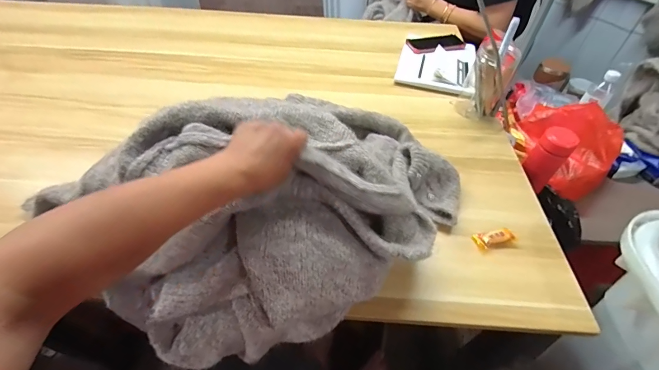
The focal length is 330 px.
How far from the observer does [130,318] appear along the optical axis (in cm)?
44.2

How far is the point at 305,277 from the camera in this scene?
38.7 centimetres

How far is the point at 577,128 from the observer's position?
0.773m

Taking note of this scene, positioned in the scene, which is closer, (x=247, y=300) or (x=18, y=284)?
(x=18, y=284)

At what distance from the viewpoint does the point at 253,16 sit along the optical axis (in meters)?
0.980

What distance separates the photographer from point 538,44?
150.6cm

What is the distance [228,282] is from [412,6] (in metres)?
1.108

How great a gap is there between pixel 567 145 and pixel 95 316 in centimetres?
139.2

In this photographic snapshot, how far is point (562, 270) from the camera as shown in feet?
1.623

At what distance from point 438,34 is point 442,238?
2.401 ft

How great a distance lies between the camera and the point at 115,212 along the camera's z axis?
0.839 feet

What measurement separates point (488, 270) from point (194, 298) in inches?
16.55

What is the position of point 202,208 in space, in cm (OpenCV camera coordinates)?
(-11.6, 2.1, 29.8)

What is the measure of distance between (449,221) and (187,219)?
41.2cm

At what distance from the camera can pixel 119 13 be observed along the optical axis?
1025 millimetres

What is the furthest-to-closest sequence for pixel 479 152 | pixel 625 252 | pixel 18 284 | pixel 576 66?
pixel 576 66, pixel 479 152, pixel 625 252, pixel 18 284

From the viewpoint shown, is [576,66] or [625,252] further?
[576,66]

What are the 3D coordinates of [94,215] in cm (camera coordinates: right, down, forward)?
(-17.9, 2.4, 24.8)

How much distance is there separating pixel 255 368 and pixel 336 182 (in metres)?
0.385

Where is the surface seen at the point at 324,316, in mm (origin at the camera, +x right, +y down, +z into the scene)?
(-7, 177, 438)

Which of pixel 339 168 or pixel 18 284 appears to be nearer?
pixel 18 284

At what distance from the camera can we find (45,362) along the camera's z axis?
0.993 m

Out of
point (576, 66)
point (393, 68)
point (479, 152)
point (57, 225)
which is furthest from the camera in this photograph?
point (576, 66)
